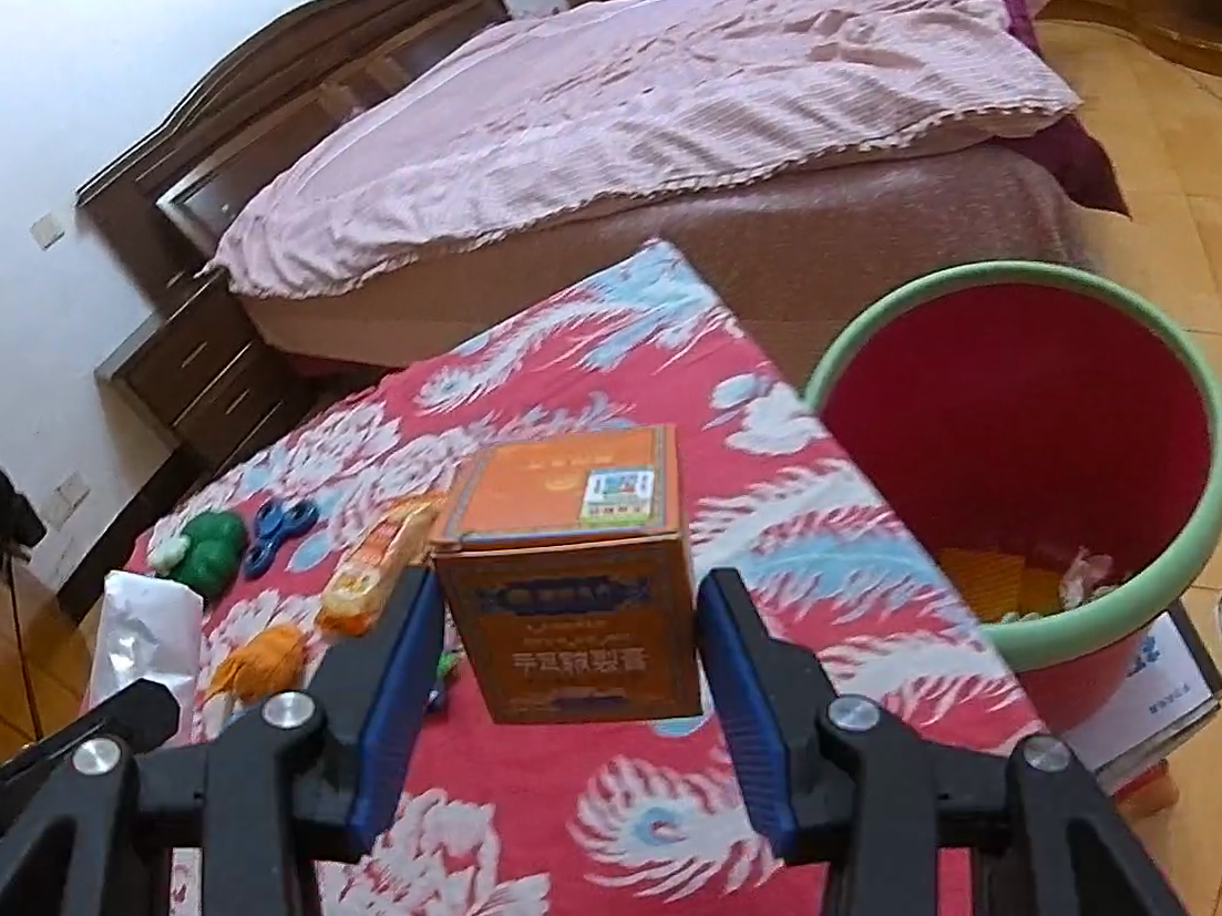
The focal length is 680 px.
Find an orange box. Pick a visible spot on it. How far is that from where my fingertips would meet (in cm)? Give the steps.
Where the fingertips would meet: pixel (574, 600), depth ≈ 12.9 cm
Orange box: pixel (562, 545), depth ≈ 11.1 cm
Ahead = object depth − fingertip depth = 11.1 − 12.9 = -1.8 cm
Right of the fingertips ≈ -0.2 cm
Down from the fingertips ≈ -1.5 cm
Straight-line distance = √(ahead² + right² + down²) = √((-1.8)² + (-0.2)² + (-1.5)²) = 2.4 cm
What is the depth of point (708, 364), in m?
0.379
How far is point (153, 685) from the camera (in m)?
0.152
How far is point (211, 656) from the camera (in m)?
0.383
